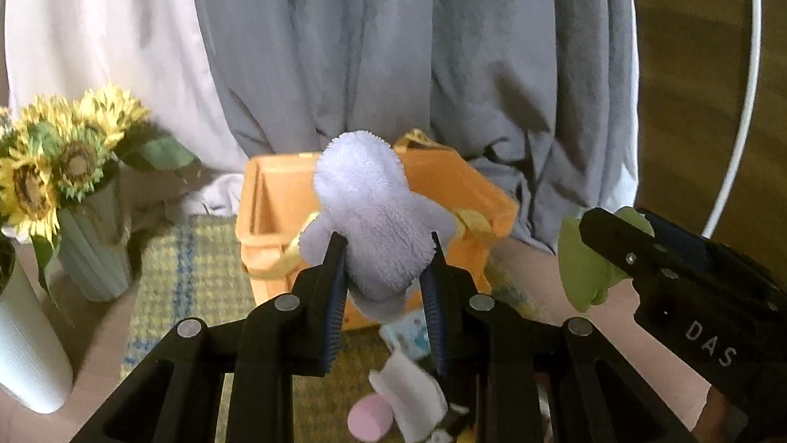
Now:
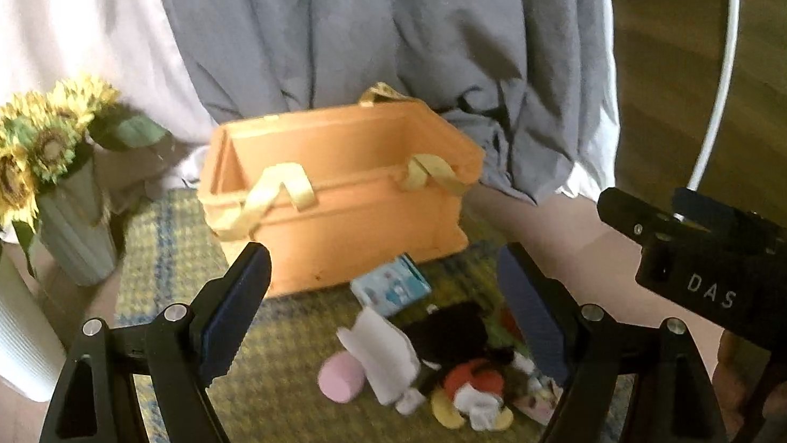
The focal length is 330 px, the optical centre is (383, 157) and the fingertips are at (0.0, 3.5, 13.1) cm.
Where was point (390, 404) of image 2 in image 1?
out of view
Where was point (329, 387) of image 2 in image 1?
[358, 426]
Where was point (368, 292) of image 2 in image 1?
[398, 336]
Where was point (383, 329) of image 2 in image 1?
[412, 372]
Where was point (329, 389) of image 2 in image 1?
[358, 428]
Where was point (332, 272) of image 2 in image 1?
[361, 315]
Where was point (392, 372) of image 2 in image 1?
[420, 414]
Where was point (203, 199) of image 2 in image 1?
[242, 237]
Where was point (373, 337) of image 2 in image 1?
[402, 380]
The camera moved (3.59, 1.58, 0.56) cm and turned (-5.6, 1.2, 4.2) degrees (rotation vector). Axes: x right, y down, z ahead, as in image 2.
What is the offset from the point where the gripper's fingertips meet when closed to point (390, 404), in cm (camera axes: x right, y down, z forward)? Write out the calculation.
Match in image 1: out of view, so can't triangulate
Estimated depth ≈ 22.7 cm
Right of the camera ≈ 0.6 cm
Down from the camera ≈ 21.5 cm
From the fingertips = (right, down, depth) - fingertips = (0.6, 21.5, 22.7) - (0.0, 3.5, 13.1) = (0.6, 18.0, 9.6) cm
Between the fingers? no
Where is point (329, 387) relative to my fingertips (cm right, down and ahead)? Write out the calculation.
Match in image 1: (358, 426)
Lens distortion: too large to triangulate
Estimated depth ≈ 22.4 cm
Right of the camera ≈ -4.5 cm
Down from the camera ≈ 19.2 cm
From the fingertips = (right, down, depth) - fingertips = (-4.5, 19.2, 22.4) - (0.0, 3.5, 13.1) = (-4.5, 15.7, 9.3) cm
Between the fingers? no
